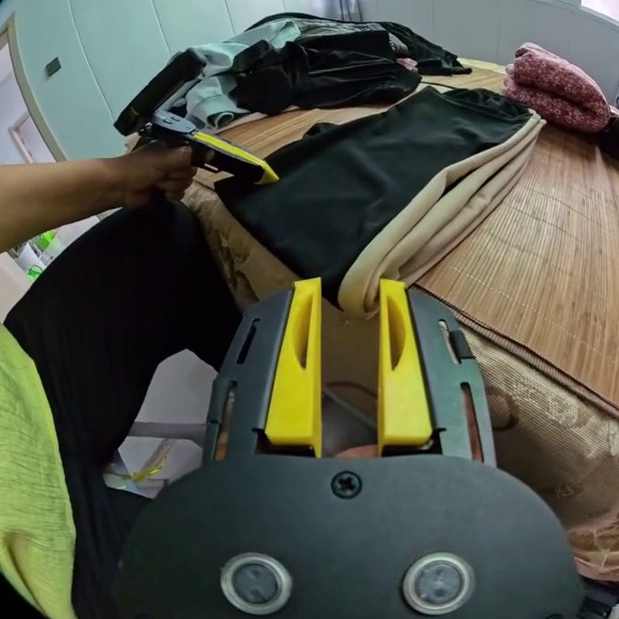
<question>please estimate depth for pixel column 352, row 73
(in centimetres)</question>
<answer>Roughly 42.2 centimetres from the viewpoint.</answer>
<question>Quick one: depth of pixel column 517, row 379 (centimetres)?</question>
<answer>11.7 centimetres.</answer>
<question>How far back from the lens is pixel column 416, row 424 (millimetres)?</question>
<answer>60 millimetres.</answer>
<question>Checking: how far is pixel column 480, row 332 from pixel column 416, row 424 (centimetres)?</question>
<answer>That's roughly 11.4 centimetres.</answer>
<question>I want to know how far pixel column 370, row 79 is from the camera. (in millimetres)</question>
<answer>Around 413 millimetres.</answer>
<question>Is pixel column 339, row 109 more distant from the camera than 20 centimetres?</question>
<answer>Yes.</answer>
